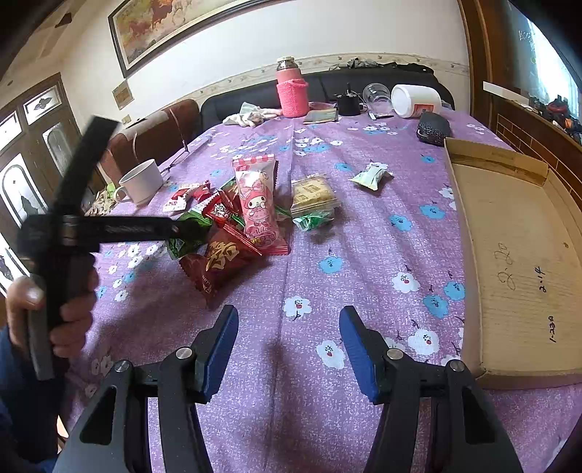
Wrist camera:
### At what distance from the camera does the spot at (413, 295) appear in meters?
~0.138 metres

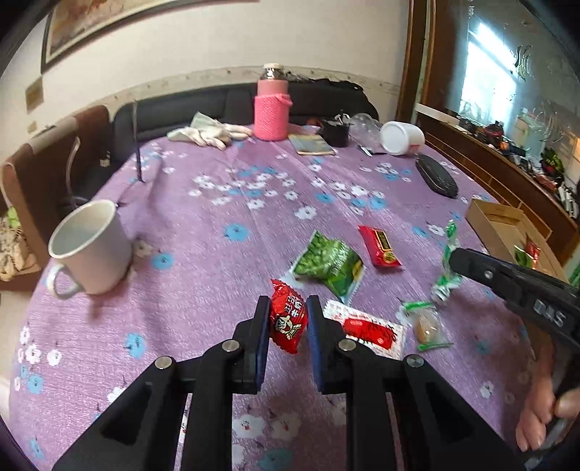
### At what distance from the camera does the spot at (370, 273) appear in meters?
~0.209 metres

